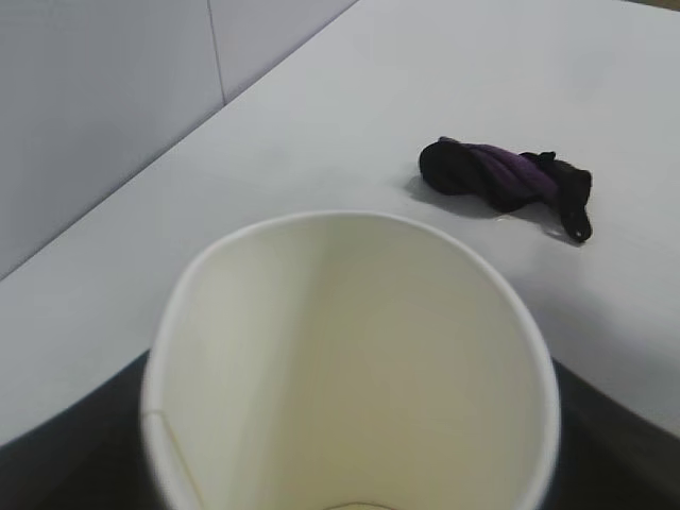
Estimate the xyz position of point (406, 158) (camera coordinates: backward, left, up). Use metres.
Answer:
(-0.422, -0.046, 0.062)

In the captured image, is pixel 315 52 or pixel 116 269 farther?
pixel 315 52

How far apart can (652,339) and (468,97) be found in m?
0.248

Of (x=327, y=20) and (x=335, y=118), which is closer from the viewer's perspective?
(x=335, y=118)

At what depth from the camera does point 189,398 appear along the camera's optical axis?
10.8 centimetres

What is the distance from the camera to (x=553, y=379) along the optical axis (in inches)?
3.75

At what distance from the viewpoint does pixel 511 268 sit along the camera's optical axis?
1.150 feet

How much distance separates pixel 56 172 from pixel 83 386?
14.1cm

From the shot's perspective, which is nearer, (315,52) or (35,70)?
(35,70)

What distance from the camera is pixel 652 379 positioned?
299mm

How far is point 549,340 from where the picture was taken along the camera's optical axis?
12.46 inches

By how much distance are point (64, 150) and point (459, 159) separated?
0.859 ft

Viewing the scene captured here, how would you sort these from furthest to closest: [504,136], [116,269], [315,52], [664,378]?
[315,52], [504,136], [116,269], [664,378]

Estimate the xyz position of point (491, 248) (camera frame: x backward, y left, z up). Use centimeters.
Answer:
(-36.2, -9.6, -0.6)

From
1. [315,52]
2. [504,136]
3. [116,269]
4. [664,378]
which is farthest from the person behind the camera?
[315,52]

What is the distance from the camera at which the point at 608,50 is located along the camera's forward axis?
0.511 m

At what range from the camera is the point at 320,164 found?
16.61 inches

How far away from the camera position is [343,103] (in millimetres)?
472

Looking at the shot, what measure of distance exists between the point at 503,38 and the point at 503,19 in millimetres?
39

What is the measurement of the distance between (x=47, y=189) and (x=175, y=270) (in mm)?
99

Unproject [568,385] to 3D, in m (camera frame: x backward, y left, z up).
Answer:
(-0.095, -0.038, -0.025)

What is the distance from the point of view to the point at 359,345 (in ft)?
0.455

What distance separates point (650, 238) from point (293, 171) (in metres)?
0.251
